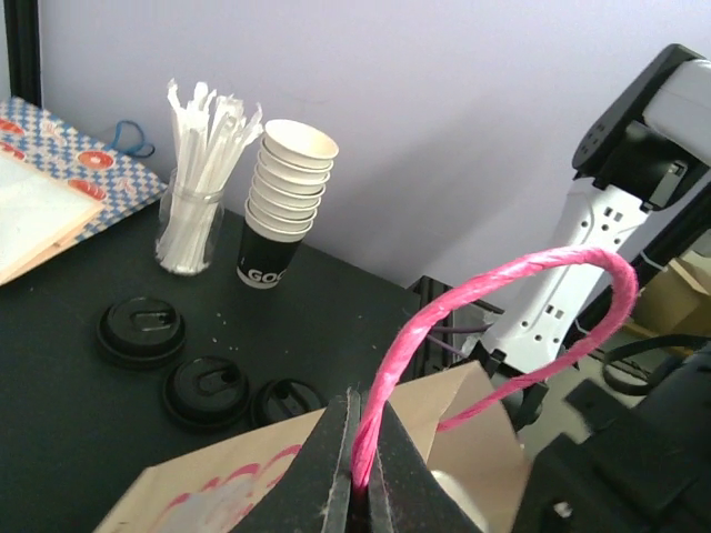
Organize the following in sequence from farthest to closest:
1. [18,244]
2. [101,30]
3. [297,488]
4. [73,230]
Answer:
[101,30], [73,230], [18,244], [297,488]

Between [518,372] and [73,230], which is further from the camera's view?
[73,230]

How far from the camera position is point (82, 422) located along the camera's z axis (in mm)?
383

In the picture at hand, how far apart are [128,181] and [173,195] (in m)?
0.175

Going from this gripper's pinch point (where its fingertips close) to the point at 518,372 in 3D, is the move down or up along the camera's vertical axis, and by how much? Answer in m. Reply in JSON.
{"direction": "down", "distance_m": 0.070}

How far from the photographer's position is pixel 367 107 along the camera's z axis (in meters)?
0.644

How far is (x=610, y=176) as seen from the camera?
1.300 feet

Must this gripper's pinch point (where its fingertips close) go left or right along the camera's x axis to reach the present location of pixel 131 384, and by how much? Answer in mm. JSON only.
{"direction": "left", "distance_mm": 223}

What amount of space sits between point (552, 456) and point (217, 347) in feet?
1.335

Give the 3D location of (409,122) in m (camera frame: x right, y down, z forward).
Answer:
(0.077, -0.217, 0.646)

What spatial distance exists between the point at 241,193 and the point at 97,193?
228 mm

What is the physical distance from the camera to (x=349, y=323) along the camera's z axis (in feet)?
2.020

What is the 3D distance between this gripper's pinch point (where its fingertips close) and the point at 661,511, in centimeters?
10.5

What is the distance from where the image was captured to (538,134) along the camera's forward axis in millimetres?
627

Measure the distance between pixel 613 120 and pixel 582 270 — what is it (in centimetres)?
13.8

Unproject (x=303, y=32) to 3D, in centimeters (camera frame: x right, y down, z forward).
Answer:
(-7.5, -33.0, 60.4)

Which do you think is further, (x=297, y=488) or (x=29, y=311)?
(x=29, y=311)

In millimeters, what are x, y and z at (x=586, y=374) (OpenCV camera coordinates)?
(392, 181, 741)

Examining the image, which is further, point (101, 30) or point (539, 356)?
point (101, 30)

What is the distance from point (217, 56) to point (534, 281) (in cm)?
54.5

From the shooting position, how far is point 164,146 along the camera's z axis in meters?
0.731

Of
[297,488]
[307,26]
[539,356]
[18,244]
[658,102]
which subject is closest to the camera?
[297,488]

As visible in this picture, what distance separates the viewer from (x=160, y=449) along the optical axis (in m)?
0.392

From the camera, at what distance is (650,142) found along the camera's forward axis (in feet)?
1.245

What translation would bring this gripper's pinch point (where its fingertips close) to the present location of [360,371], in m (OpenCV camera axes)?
(0.003, 0.098, 0.461)

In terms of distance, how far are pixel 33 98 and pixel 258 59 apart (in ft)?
1.295

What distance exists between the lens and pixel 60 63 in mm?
684
